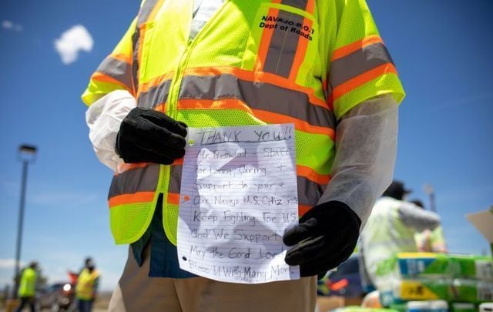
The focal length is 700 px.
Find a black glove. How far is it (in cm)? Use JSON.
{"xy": [323, 238], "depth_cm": 128.5}
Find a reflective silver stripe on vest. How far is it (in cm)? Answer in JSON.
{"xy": [257, 97], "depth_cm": 139.8}
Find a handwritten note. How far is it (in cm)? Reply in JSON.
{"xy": [238, 202], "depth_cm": 133.5}
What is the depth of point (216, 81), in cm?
140.7
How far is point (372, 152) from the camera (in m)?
1.419
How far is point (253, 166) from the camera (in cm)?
135.6
